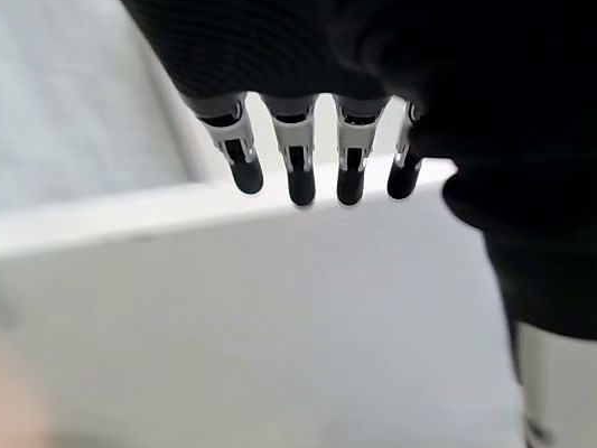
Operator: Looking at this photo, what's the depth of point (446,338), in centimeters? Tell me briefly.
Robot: From the viewpoint of this photo, point (446,338) is 51.4 centimeters away.
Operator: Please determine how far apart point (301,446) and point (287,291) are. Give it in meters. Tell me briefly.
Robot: The direct distance between point (301,446) and point (287,291) works out to 0.236 meters.
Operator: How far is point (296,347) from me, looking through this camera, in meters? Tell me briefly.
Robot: Looking through the camera, point (296,347) is about 0.524 meters away.
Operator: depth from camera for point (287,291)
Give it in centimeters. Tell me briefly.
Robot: In this image, the depth of point (287,291) is roughly 52.9 centimeters.
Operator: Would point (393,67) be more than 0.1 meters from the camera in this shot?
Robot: no
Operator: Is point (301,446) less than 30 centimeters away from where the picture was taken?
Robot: no
